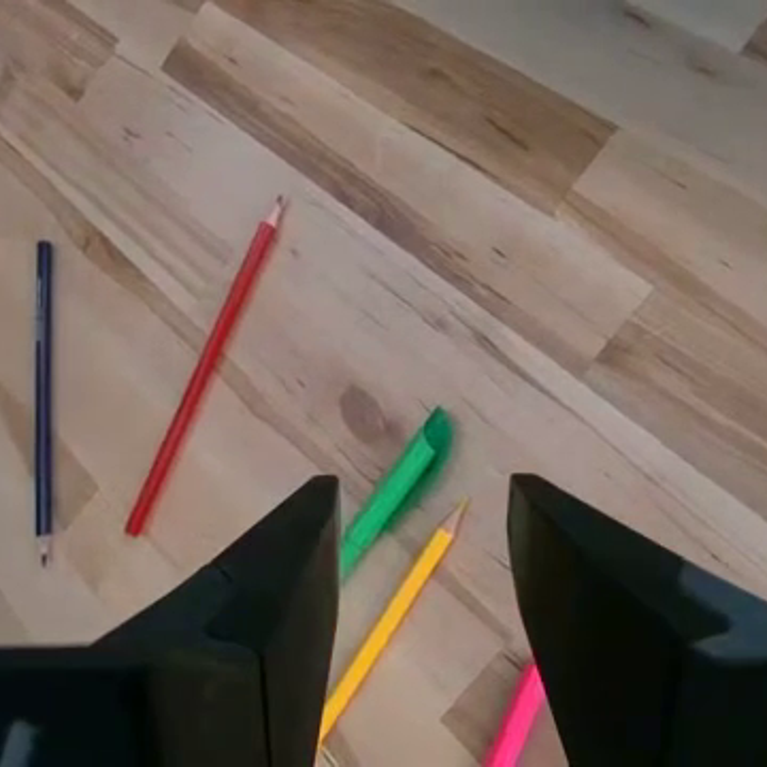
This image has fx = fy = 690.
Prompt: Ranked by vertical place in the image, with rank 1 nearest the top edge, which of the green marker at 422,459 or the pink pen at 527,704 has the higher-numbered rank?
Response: The pink pen.

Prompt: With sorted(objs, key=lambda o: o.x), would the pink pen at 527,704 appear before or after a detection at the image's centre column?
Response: After.

